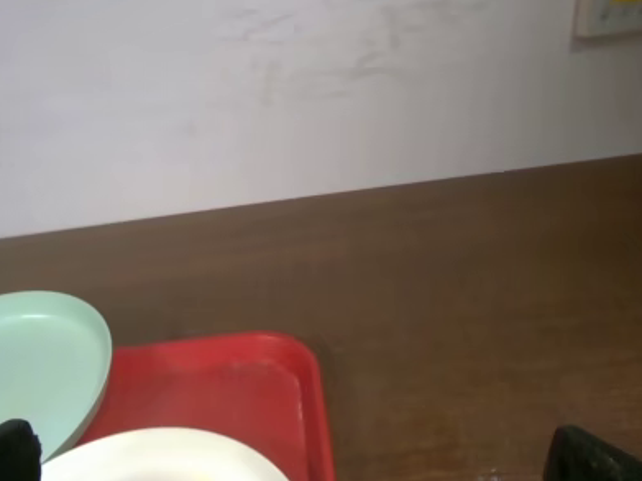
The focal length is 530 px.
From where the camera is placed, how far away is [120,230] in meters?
0.599

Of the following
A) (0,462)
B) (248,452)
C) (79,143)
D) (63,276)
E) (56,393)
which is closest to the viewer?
(0,462)

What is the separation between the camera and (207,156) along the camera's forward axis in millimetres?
595

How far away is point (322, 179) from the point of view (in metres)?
0.622

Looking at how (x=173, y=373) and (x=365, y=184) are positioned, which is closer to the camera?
(x=173, y=373)

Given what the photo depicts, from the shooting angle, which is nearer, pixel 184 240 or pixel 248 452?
pixel 248 452

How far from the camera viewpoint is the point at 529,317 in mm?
397

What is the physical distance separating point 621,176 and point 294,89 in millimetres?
367

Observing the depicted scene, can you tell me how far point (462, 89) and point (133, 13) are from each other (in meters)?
0.349

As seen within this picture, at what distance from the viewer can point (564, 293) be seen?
420 millimetres

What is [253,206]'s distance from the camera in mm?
624

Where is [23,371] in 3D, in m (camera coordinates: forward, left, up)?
(0.365, 0.213, -0.094)

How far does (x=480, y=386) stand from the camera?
0.340 m

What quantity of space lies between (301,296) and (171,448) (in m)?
0.185

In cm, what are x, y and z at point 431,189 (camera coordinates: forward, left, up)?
(61.5, -12.4, 5.7)

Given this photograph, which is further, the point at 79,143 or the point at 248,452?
the point at 79,143

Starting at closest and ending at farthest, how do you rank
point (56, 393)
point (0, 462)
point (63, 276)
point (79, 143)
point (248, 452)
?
point (0, 462) → point (248, 452) → point (56, 393) → point (63, 276) → point (79, 143)

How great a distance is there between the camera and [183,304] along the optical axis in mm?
451

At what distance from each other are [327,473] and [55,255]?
1.390 ft

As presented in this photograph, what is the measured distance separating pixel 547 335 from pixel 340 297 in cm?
15.6

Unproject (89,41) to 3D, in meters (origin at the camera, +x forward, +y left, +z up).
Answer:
(0.526, 0.233, 0.200)

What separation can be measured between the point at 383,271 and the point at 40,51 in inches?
15.97

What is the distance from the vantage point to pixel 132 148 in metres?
0.580
